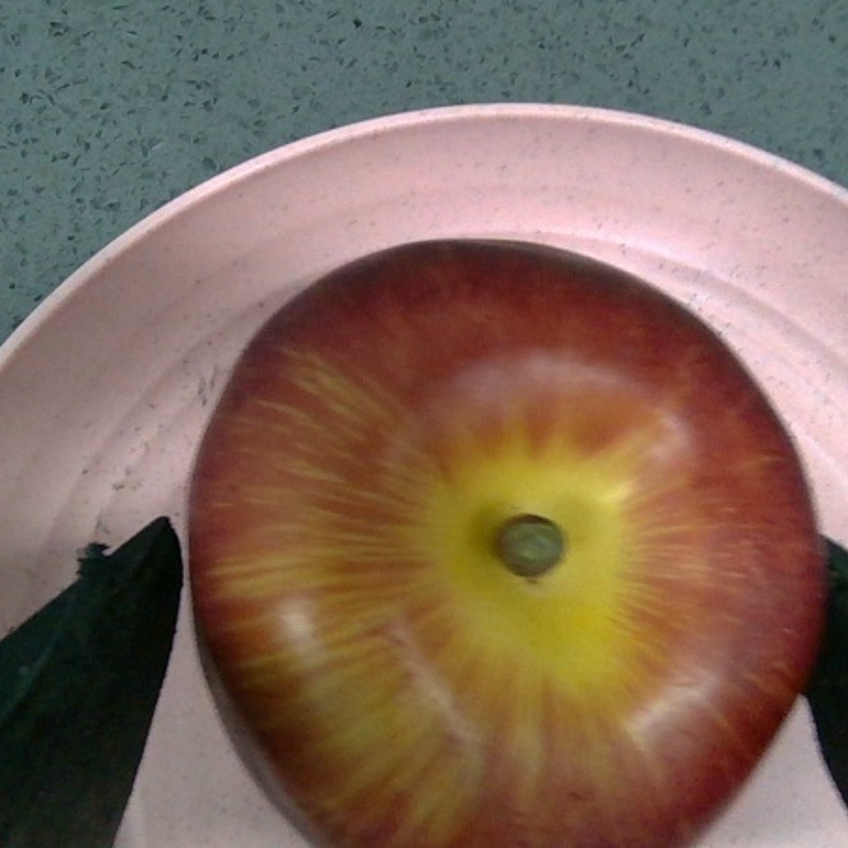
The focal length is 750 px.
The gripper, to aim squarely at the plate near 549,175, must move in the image up.
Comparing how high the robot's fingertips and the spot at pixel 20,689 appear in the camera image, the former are higher.
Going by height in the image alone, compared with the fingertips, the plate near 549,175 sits higher.
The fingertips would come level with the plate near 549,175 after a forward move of 6.5 centimeters.
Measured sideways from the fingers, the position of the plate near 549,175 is 1.8 centimeters right.
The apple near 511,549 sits 6.9 centimeters from the camera.
